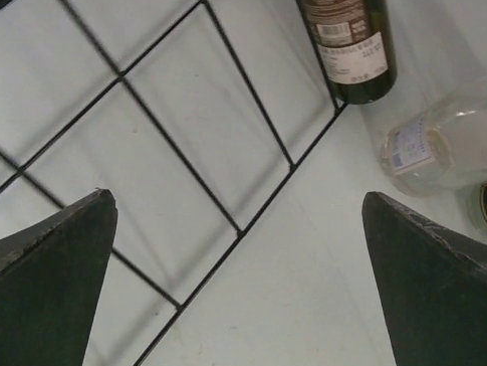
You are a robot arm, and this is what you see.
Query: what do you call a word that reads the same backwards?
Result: a palindrome
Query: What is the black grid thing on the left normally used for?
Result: holding or organizing items
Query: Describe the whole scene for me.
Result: A black wire grid runs diagonally across the left side over a pale surface. A dark bottle with a label is at the top, and a clear container with a label lies at the right, with part of another round object below it. Two dark gripper fingers come in from the left and right edges.
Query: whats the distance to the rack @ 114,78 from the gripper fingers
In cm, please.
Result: Estimated at 33.6 centimetres.
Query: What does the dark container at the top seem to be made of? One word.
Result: glass
